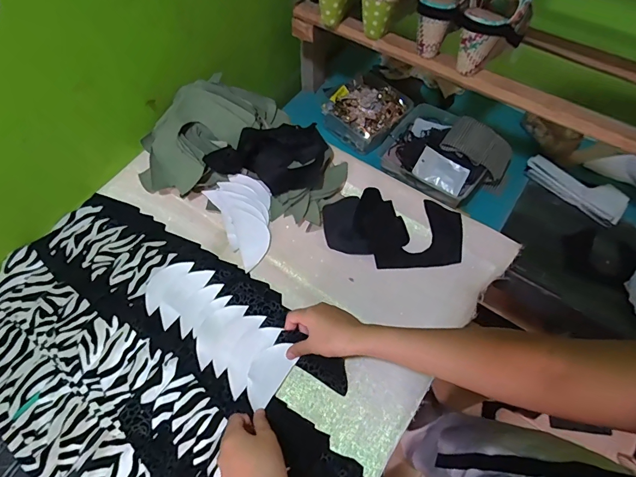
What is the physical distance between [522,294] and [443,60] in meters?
0.45

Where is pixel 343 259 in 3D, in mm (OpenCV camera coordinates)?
(39, 33, 609)

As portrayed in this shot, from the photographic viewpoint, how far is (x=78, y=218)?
2.061ft

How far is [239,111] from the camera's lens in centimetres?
66.2

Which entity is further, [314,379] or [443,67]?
[443,67]

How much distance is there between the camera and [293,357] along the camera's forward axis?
20.74 inches

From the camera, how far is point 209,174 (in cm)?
63.8

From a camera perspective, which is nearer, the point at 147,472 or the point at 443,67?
the point at 147,472

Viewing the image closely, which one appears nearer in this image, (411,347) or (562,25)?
(411,347)

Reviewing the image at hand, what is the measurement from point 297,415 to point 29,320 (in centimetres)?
40.3

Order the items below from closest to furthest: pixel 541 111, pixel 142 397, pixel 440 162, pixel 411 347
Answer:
1. pixel 411 347
2. pixel 142 397
3. pixel 541 111
4. pixel 440 162

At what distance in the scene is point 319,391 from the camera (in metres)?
0.52

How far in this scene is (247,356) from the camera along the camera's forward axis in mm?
526

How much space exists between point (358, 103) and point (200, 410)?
0.66 metres

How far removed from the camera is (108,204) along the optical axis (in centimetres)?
64.8

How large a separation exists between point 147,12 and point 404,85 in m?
0.64

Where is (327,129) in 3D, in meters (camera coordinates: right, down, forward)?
(0.022, -0.250, 0.899)

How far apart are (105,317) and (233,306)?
180 millimetres

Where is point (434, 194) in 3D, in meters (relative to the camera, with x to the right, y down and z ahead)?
(0.226, -0.085, 0.768)

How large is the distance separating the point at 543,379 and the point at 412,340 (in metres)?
0.13

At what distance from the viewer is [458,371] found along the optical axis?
404 millimetres

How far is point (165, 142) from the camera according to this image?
0.66 m

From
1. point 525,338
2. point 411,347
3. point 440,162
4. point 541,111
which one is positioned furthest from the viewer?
point 440,162
